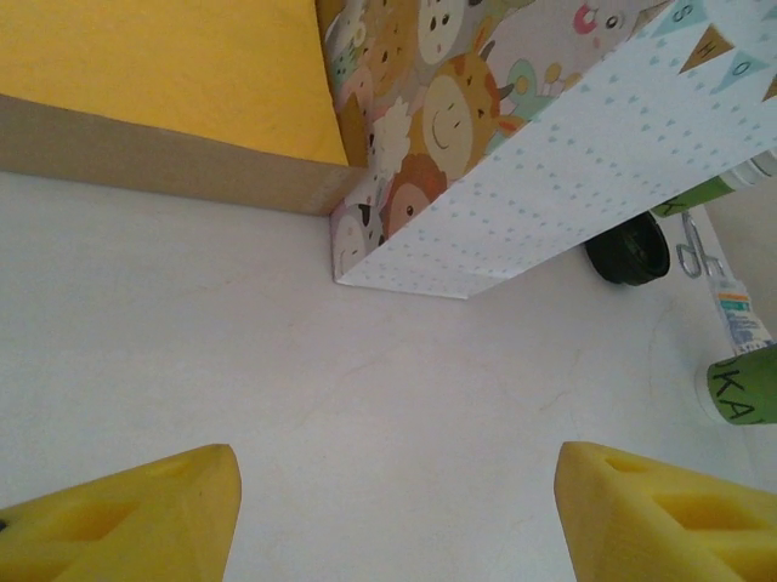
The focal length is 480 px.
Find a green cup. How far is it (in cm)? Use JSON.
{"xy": [737, 394], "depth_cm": 47.1}
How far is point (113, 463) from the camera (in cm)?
21.0
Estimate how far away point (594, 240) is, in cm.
47.7
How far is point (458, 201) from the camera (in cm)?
22.8
